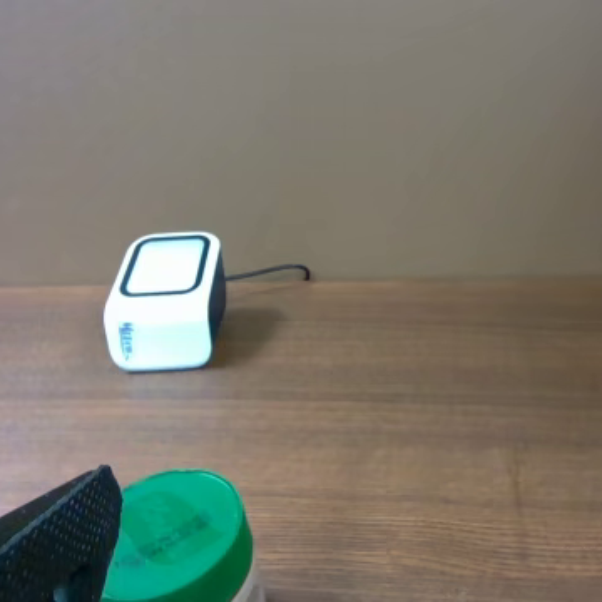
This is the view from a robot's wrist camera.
Operator: What tool-frame translation puts the tip on the green lid? [centimeters] Tell me briefly.
Robot: Shift 7.6 centimeters to the left, 10.0 centimeters down and 7.4 centimeters forward.
